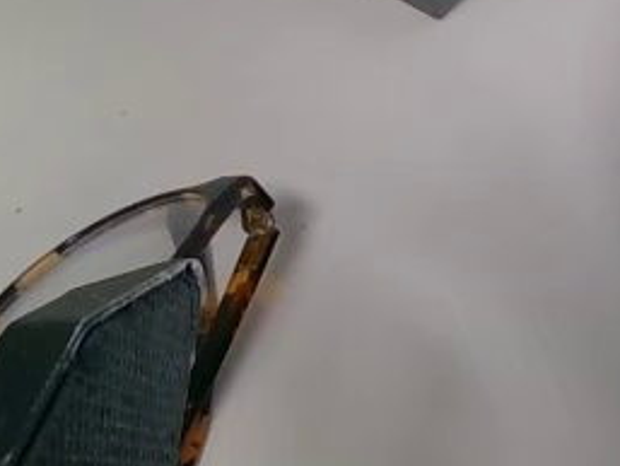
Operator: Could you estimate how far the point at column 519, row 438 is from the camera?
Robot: 0.158 m
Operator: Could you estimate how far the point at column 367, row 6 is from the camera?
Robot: 0.225 m
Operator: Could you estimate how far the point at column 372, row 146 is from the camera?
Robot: 0.198 m
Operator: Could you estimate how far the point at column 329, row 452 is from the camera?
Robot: 0.160 m
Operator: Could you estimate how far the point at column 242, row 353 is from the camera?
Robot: 0.173 m
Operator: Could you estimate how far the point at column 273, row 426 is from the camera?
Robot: 0.164 m
